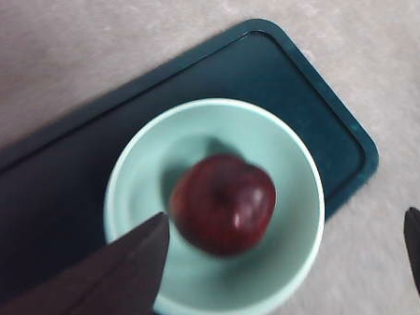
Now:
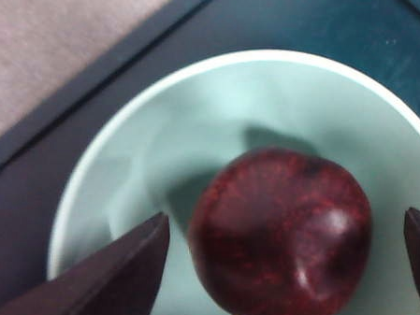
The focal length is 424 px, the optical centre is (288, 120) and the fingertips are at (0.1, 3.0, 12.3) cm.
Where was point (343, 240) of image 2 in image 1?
[260, 204]
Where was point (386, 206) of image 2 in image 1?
[285, 200]
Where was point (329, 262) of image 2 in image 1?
[252, 214]
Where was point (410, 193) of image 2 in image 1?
[298, 193]
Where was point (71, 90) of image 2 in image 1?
[100, 103]
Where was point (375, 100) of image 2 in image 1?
[286, 137]
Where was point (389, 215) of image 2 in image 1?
[285, 206]
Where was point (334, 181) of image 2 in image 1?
[258, 174]
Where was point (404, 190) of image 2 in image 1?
[295, 191]
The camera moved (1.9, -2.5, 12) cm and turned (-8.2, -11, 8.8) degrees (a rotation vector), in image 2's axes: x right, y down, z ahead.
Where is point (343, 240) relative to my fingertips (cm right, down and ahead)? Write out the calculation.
In image 1: (260, 204)
Lens distortion: small
Corrected for the turn = (260, 204) rotated by (8.2, 11, -8.8) degrees = (350, 140)
Parallax in y = 140 - 240 = -100 px
Pixels from centre = 140 - 120 = 20 px
Depth = (focal length · move down - pixels from centre · move ahead) / parallax = (424 · (-2.5) - 20 · 12) / (-100) = (-1060 - 240) / (-100) = -1300 / (-100) = 13.0 cm
Right of the camera = (x - centre x) · depth / focal length = (343 - 288) · 13.0 / 424 = 1.7 cm
Down from the camera = (y - centre y) · depth / focal length = (240 - 120) · 13.0 / 424 = 3.7 cm
From the fingertips = (right, down, depth) - fingertips = (1.7, 3.7, 13.0) - (0.1, 3.0, 12.3) = (1.6, 0.7, 0.7) cm
Would closing now pinch that exact spot? yes
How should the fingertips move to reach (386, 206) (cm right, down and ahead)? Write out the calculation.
In image 1: (285, 200)
Lens distortion: small
Corrected for the turn = (285, 200) rotated by (8.2, 11, -8.8) degrees = (374, 133)
Parallax in y = 133 - 206 = -73 px
Pixels from centre = 133 - 120 = 13 px
Depth = (focal length · move down - pixels from centre · move ahead) / parallax = (424 · (-2.5) - 13 · 12) / (-73) = (-1060 - 156) / (-73) = -1216 / (-73) = 16.7 cm
Right of the camera = (x - centre x) · depth / focal length = (386 - 288) · 16.7 / 424 = 3.9 cm
Down from the camera = (y - centre y) · depth / focal length = (206 - 120) · 16.7 / 424 = 3.4 cm
From the fingertips = (right, down, depth) - fingertips = (3.9, 3.4, 16.7) - (0.1, 3.0, 12.3) = (3.8, 0.4, 4.4) cm
Would closing now pinch that exact spot? no
